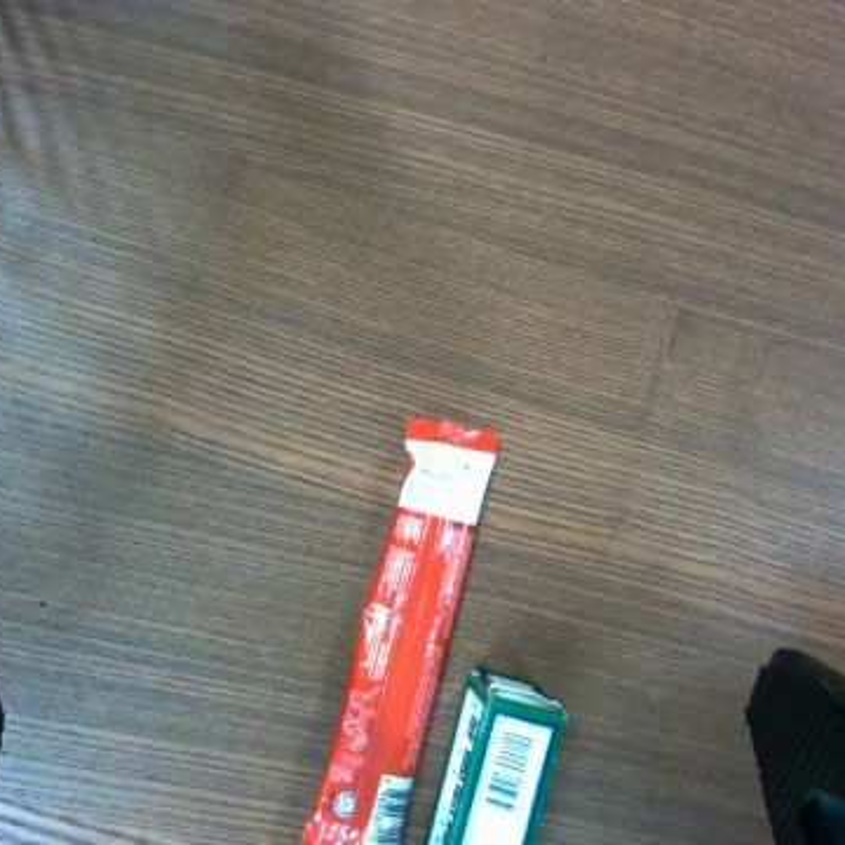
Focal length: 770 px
Give the depth of the green packet at (510,724) relative to the camera.
22.4cm

From the wrist camera view, how far is the red stick packet at (454,449) from the fingertips?
16.2cm

Estimate how far the green packet at (510,724) sits to the left or right of the gripper tips.
3.9cm right

Which vertical adjustment, up or down in the camera picture, aims the jaws straight at the green packet at (510,724)?
down

